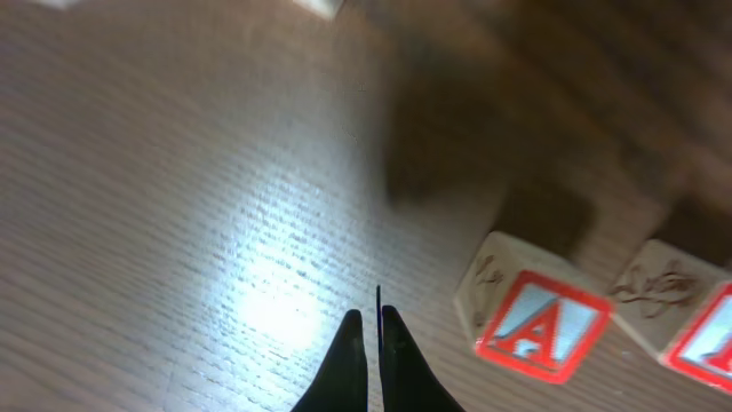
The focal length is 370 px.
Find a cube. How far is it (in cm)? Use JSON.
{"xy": [671, 290], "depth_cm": 11.0}
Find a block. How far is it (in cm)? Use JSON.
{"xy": [532, 310], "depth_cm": 10.1}
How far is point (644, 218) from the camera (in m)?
0.12
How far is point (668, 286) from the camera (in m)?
0.11
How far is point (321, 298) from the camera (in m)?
0.14
